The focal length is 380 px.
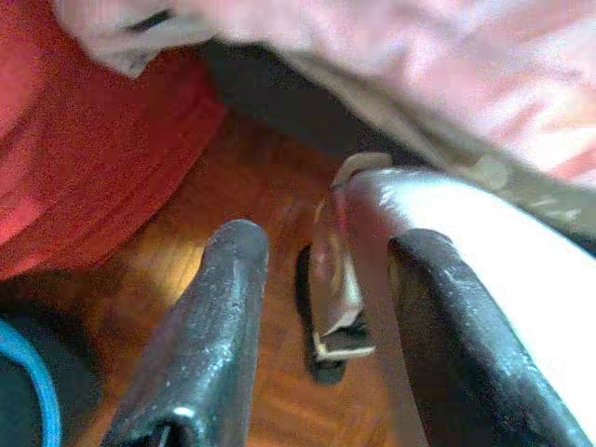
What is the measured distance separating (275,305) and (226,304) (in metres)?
0.511

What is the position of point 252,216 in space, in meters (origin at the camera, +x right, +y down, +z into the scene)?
(-0.068, -0.010, 0.560)

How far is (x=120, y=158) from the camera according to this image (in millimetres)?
323

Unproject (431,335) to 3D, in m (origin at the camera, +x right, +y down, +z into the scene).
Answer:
(0.025, 0.021, 0.071)

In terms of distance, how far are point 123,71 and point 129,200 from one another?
0.155 meters

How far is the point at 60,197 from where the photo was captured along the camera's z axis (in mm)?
282

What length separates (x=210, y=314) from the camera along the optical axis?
6.1 cm

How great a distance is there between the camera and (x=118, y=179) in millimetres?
338

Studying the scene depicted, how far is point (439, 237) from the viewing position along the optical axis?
0.088 metres

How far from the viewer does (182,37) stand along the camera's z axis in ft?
0.761

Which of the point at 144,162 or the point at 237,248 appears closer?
the point at 237,248

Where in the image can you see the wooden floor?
(184,238)

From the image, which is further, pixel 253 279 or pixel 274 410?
pixel 274 410

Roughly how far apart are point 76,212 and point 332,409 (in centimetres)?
45.8

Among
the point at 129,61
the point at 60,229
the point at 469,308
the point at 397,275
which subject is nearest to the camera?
the point at 469,308

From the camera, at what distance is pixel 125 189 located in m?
0.360

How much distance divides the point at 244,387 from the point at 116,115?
287 millimetres

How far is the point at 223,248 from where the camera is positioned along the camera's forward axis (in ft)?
0.262
